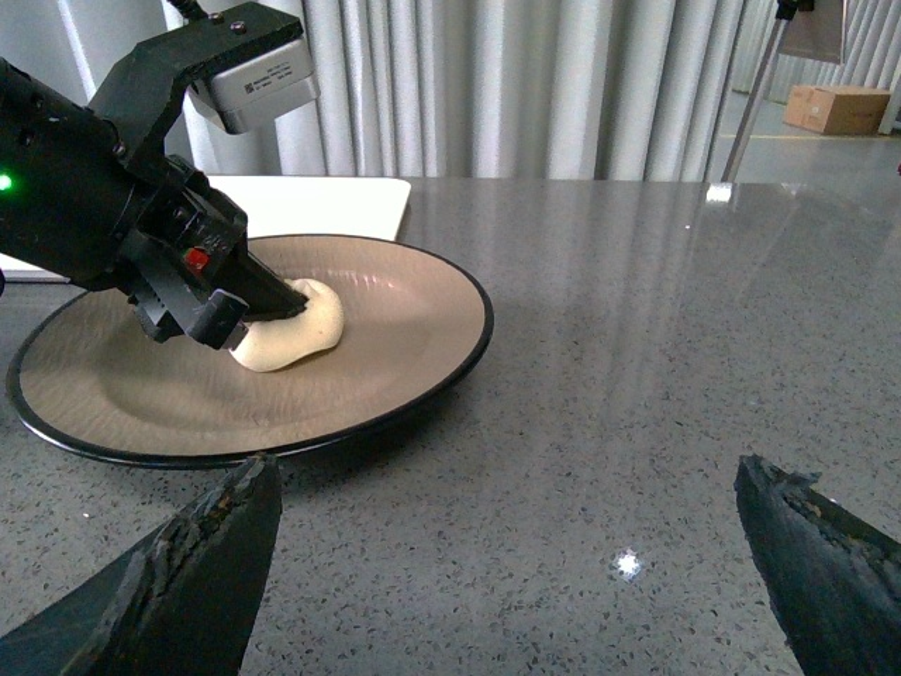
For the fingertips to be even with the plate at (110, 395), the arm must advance 12.1cm.
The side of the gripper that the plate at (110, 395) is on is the left.
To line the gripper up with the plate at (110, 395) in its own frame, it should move 15.5cm left and 6.9cm down.
